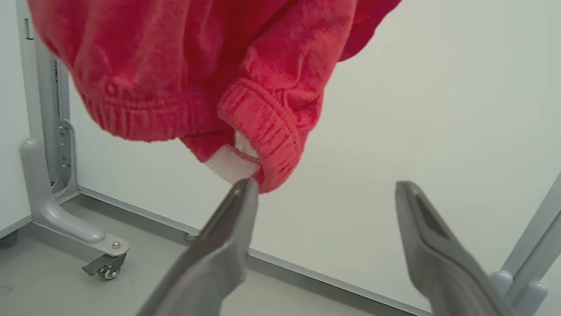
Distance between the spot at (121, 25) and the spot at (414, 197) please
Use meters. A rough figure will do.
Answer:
Approximately 0.10m
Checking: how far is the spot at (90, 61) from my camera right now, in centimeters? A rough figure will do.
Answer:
Approximately 12cm
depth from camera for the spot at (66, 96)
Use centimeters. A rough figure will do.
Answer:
Approximately 77cm
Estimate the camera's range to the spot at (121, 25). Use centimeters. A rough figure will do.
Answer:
Approximately 11cm
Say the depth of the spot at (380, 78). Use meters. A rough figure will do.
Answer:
Approximately 0.57m
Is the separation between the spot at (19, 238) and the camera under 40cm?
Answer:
No
